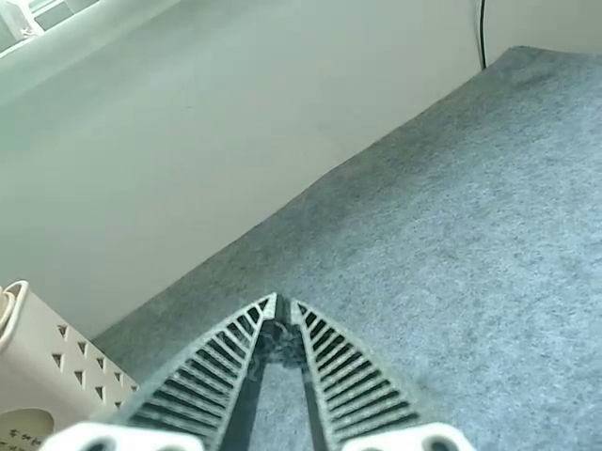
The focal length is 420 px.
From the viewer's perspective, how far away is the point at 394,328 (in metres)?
0.300

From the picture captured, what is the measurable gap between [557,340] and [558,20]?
20.24 inches

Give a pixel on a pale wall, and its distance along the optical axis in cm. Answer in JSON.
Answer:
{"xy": [189, 141], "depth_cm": 44.9}

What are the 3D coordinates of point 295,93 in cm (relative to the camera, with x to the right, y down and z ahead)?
(-1.8, -14.8, 47.3)

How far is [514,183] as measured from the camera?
0.362 meters

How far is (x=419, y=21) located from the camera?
0.497m

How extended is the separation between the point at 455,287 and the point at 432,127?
0.839 feet

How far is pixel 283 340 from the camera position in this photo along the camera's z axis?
0.374ft

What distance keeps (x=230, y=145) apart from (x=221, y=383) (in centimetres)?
40.1

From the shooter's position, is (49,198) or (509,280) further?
(49,198)

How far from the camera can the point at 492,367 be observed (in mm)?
245

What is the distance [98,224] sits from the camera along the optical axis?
0.445 meters

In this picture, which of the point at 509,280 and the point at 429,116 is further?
the point at 429,116

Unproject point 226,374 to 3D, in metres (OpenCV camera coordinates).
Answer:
(-0.019, 0.033, 0.095)

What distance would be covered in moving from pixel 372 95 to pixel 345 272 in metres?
0.245

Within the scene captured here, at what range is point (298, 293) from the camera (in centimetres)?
37.9

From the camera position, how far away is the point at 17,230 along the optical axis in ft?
1.373

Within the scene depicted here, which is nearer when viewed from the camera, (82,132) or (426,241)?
(426,241)
